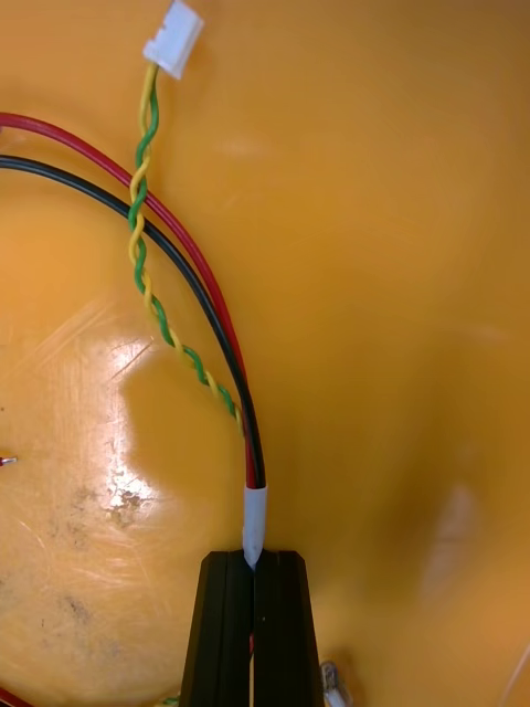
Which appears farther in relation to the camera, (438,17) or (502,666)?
(502,666)

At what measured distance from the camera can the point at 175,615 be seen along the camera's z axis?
0.102m

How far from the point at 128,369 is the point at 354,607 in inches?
2.87

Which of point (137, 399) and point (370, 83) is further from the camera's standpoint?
point (137, 399)

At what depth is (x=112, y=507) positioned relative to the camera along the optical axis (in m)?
0.093

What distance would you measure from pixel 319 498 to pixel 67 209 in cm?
7.3

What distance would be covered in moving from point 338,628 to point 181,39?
12.0 centimetres

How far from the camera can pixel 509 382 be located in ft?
0.262

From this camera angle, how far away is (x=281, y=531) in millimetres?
94

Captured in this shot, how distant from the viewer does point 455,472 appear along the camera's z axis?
86mm

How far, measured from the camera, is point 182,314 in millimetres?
79

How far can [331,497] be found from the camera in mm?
90

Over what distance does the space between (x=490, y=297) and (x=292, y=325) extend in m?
0.034

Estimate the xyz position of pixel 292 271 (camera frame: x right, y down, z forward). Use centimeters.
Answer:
(0.6, -1.4, 7.6)

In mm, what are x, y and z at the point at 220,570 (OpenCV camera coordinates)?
(-8, 47, 94)

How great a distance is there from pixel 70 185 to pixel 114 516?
0.067 m

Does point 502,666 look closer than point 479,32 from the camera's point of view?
No

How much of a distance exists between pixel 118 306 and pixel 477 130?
0.065 meters

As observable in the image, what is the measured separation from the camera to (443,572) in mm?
94

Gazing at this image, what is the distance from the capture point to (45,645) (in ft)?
0.357

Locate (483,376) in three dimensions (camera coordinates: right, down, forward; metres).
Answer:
(0.042, 0.004, 0.080)
